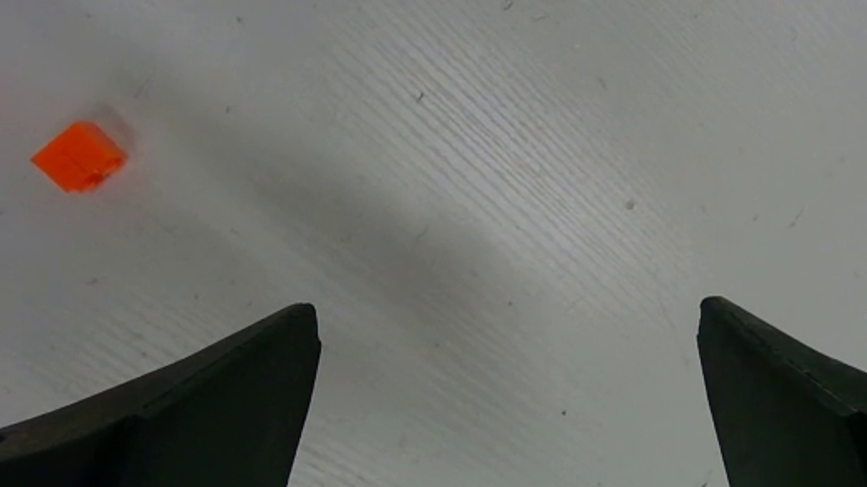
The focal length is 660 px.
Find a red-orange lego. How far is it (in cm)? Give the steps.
Location: (79, 160)
Opposite edges: (57, 182), (105, 133)
Apparent size = sqrt((105 - 57)^2 + (182 - 133)^2) = 69 px
Actual size ≈ 1.9 cm
Depth = focal length * actual size / apparent size = 660 * 1.9 / 69 = 18.2 cm
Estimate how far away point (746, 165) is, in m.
0.261
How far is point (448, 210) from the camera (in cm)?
22.9
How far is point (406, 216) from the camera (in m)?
0.225
